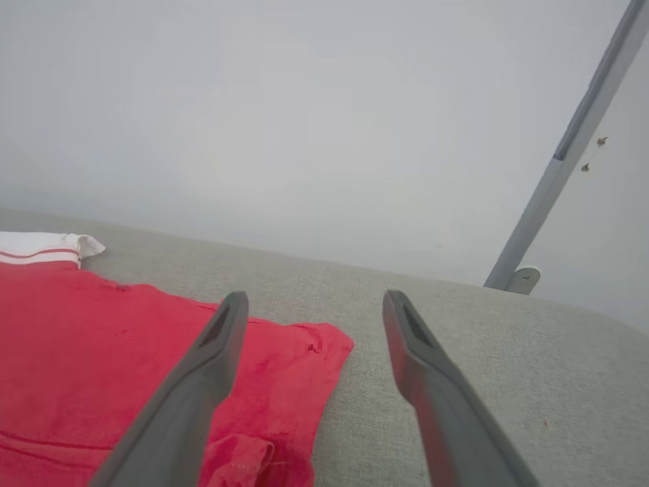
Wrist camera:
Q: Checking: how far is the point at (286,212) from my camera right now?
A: 519mm.
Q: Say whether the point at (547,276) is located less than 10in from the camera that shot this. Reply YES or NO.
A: NO.
